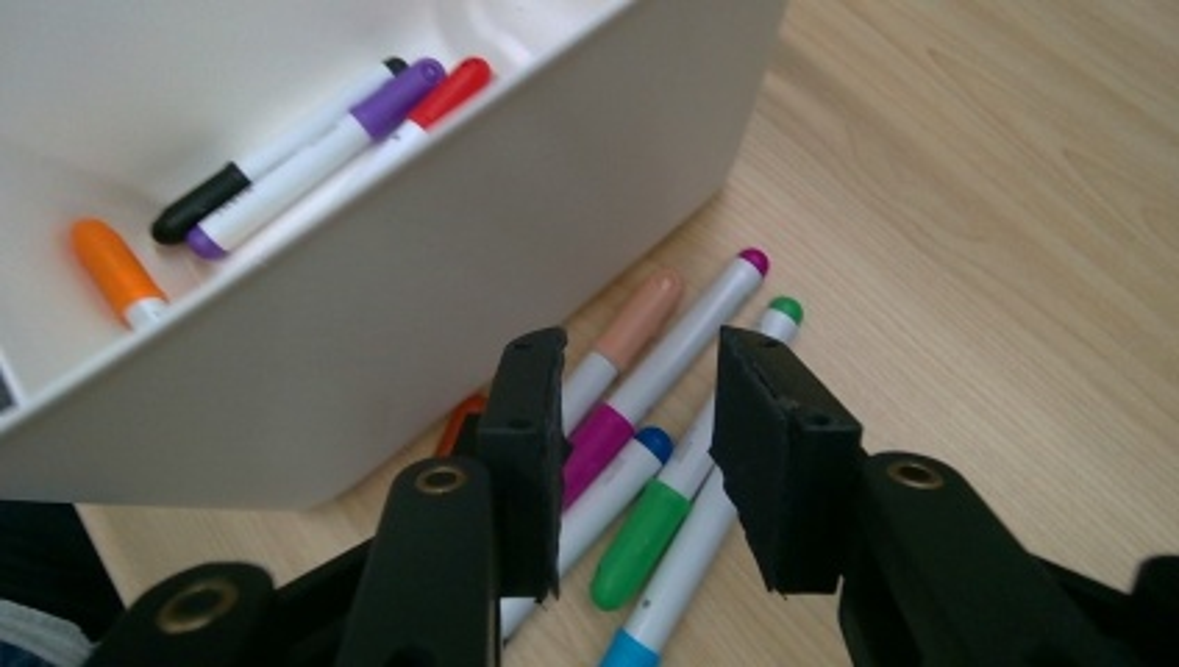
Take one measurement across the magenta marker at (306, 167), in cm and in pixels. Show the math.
Physical size: about 13.0 cm
Opposite edges: (195, 249), (440, 70)
Apparent size = sqrt((440 - 195)^2 + (249 - 70)^2) = 303 px
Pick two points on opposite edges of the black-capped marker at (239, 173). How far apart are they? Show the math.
Physical size: about 13.0 cm
Opposite edges: (155, 238), (391, 58)
Apparent size = sqrt((391 - 155)^2 + (238 - 58)^2) = 297 px
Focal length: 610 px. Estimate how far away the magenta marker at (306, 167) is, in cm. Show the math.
Distance = focal length * physical size / apparent size = 610 * 13.0 / 303 = 26.2 cm
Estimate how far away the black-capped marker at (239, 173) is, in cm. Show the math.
Distance = focal length * physical size / apparent size = 610 * 13.0 / 297 = 26.7 cm
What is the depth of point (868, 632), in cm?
6.7
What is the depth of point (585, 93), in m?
0.13
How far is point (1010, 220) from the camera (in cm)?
25.4
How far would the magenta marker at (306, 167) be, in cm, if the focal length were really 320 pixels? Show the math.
Distance = focal length * physical size / apparent size = 320 * 13.0 / 303 = 13.7 cm
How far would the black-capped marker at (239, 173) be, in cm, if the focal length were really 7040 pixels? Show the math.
Distance = focal length * physical size / apparent size = 7040 * 13.0 / 297 = 308.1 cm
